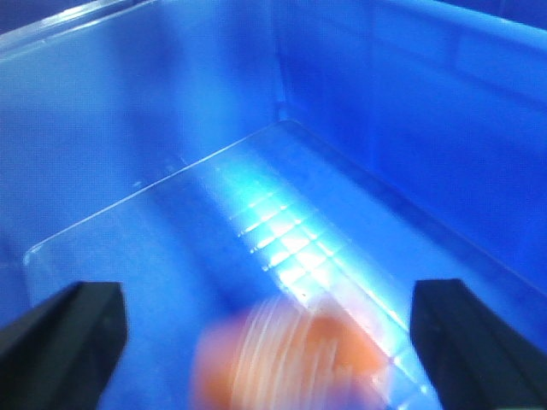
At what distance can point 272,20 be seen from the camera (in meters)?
0.379

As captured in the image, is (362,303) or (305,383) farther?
(362,303)

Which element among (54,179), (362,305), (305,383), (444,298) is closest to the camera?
(444,298)

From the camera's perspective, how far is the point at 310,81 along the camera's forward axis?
0.388 metres

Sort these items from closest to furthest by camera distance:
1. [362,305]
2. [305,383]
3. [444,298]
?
[444,298] → [305,383] → [362,305]

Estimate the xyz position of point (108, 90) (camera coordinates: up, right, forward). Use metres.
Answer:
(0.077, -0.122, 0.340)

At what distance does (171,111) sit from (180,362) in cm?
20.9

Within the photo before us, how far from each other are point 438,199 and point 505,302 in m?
0.082

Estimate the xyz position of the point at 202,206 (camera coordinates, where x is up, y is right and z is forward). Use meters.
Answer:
(-0.018, -0.053, 0.381)

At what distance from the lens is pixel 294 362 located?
0.774 ft

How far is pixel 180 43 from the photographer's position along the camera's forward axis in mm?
353

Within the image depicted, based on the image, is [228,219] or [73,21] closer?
[73,21]

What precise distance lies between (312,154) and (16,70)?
0.251 m

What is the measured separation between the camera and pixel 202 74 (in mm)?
378

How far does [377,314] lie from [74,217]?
269 mm

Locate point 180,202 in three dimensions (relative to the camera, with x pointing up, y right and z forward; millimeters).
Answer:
(-14, -75, 390)

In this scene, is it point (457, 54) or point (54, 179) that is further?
point (54, 179)

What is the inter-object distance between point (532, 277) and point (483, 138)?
10.1cm

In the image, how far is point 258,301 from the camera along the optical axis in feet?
1.011

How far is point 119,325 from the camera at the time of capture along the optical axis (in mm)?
108

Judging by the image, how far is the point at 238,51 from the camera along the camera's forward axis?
1.265 ft

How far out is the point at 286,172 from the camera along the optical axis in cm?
39.4

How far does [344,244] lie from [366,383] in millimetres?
107
